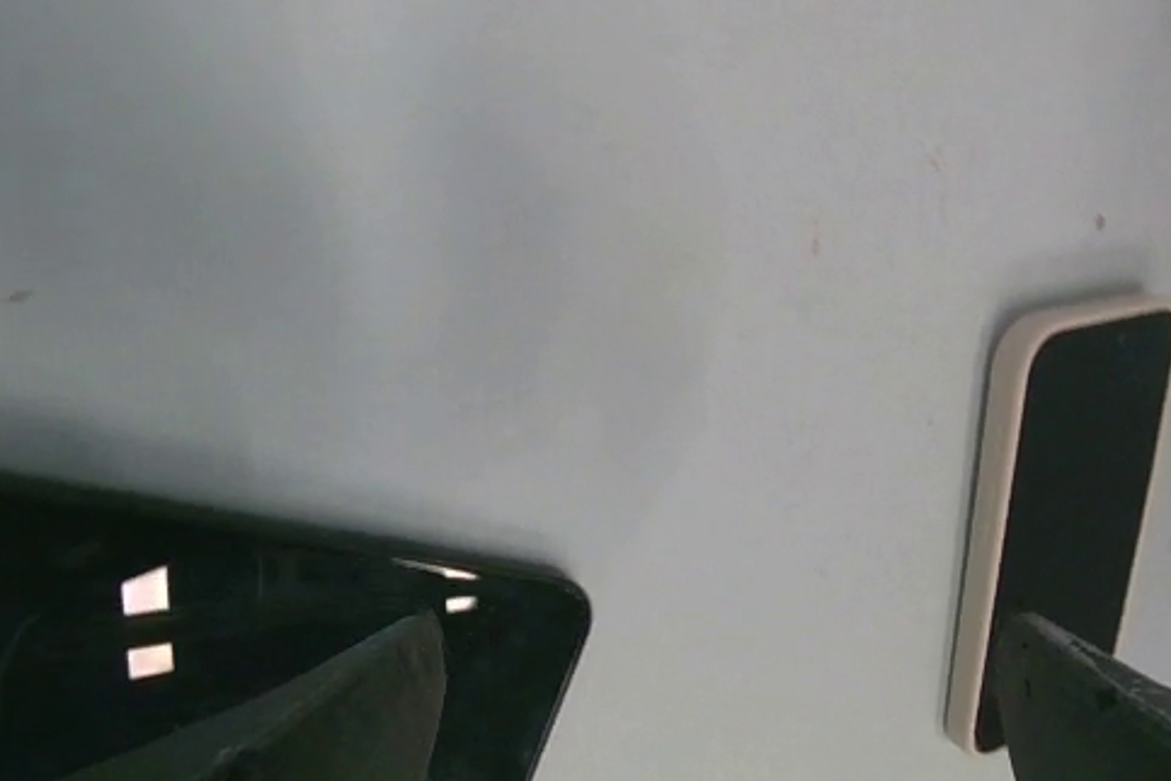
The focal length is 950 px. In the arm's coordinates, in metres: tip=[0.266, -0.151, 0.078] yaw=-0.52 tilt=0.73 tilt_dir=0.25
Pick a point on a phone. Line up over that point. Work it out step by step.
Phone: pixel (1082, 374)
Going straight down, the gripper lands at: (536, 500)
Gap right in the picture ~ 0.168 m
Gap up in the picture ~ 0.006 m
Picture right, in the arm's axes = (cos(yaw), sin(yaw)) = (cos(-0.52), sin(-0.52)) = (0.868, -0.497)
Picture up, in the arm's axes = (-sin(yaw), cos(yaw)) = (0.497, 0.868)
Move = gap right * picture right + gap up * picture up = 0.168 * (0.868, -0.497) + 0.006 * (0.497, 0.868) = (0.149, -0.078) m
New position = tip + move = (0.266, -0.151) + (0.149, -0.078) = (0.415, -0.229) m
Length of the move = sqrt(0.149**2 + (-0.078)**2) = 0.168 m
Lined up before the move (within 0.02 m)? 0.168 >= 0.02, so no
